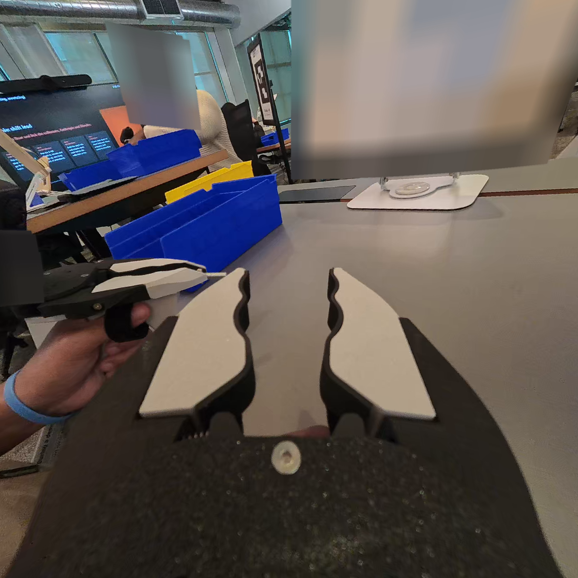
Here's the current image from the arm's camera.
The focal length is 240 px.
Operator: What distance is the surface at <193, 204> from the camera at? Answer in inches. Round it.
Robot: Roughly 23 in from the viewpoint.
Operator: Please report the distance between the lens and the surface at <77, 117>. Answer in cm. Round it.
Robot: Approximately 295 cm.
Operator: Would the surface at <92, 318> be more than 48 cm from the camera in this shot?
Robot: no
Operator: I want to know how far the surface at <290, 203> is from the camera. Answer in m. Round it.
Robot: 0.66 m, roughly.
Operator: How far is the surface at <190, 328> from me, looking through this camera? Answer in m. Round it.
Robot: That's 0.09 m.
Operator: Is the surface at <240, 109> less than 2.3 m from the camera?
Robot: yes
